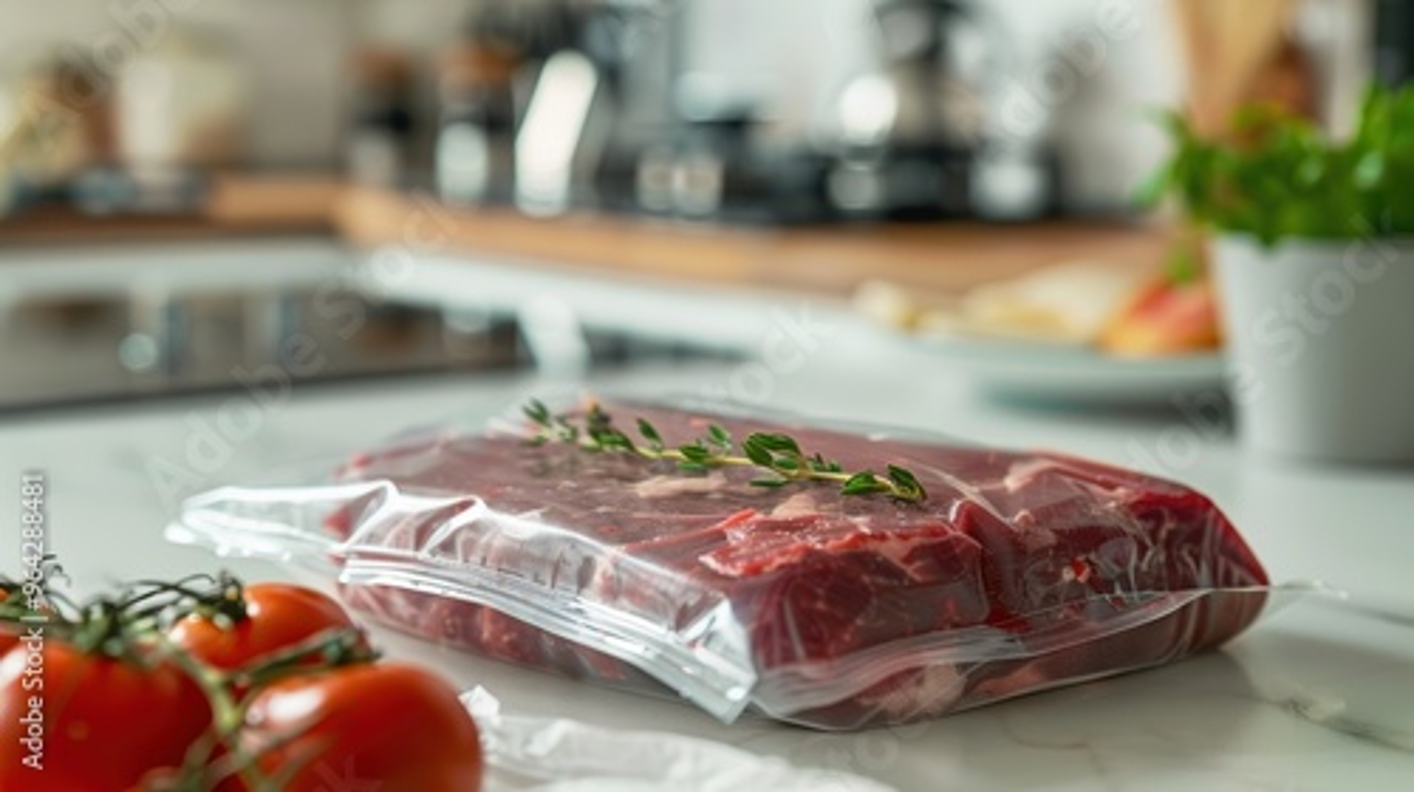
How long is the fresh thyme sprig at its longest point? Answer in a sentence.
The actual length of the fresh thyme sprig is close to 3.8 in.
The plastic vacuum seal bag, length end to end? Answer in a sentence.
From one end to the other, the plastic vacuum seal bag is roughly 9.8 in.
